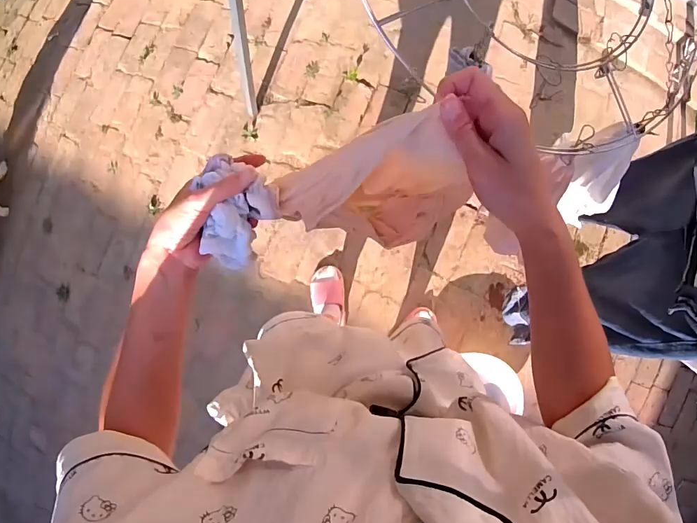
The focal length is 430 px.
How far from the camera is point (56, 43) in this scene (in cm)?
144.3

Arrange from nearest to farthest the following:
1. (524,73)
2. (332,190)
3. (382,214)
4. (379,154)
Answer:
(379,154) < (332,190) < (382,214) < (524,73)

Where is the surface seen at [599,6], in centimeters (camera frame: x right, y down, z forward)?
(102.4, -94.0, 124.4)

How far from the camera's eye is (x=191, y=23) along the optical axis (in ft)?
4.58

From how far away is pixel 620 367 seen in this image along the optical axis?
1241 mm

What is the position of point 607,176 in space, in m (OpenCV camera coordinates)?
(0.321, -0.093, 0.451)

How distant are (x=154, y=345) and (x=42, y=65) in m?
1.91

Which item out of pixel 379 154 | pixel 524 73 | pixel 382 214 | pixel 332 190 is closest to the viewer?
pixel 379 154

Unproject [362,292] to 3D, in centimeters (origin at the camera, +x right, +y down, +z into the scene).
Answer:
(4.5, 10.0, 136.8)

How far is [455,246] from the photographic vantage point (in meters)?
1.34

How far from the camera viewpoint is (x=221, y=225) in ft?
1.17

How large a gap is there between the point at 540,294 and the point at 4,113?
7.255 feet

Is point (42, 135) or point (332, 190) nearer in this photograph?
point (332, 190)

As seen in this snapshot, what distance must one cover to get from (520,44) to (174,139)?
130.6cm

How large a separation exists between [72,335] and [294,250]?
0.93 meters

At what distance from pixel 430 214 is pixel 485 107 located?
154 millimetres

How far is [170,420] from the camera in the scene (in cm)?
35.7

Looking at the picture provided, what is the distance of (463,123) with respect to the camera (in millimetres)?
257

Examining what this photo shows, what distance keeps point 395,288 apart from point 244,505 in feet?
3.82

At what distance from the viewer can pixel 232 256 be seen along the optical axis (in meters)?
0.36

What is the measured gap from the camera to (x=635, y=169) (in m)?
0.60

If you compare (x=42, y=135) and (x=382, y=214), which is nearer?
(x=382, y=214)
